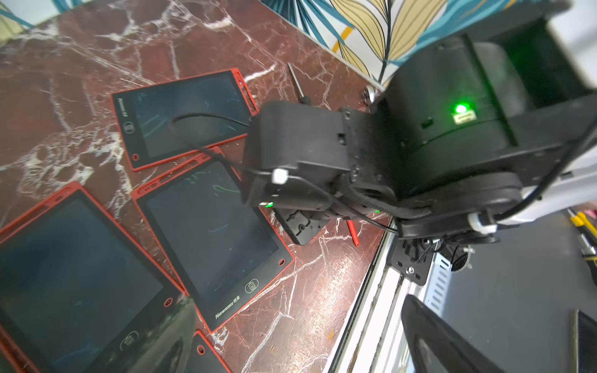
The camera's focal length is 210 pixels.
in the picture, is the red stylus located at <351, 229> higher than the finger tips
Yes.
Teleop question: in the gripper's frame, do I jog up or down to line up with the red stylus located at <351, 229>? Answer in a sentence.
In the gripper frame, the vertical direction toward the red stylus located at <351, 229> is down.
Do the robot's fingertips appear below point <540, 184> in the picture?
Yes.
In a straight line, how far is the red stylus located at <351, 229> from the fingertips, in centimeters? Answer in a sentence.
The separation between the fingertips and the red stylus located at <351, 229> measures 28.5 cm.
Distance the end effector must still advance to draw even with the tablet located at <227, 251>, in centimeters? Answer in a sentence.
The approach-axis offset between the TCP and the tablet located at <227, 251> is 17.4 cm.
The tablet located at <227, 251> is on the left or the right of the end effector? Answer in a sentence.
Relative to the end effector, the tablet located at <227, 251> falls on the left.
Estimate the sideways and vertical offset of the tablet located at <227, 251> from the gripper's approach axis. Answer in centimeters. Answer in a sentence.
Aligning the claw with the tablet located at <227, 251> in the gripper's frame takes 10.5 cm to the left and 13.5 cm down.
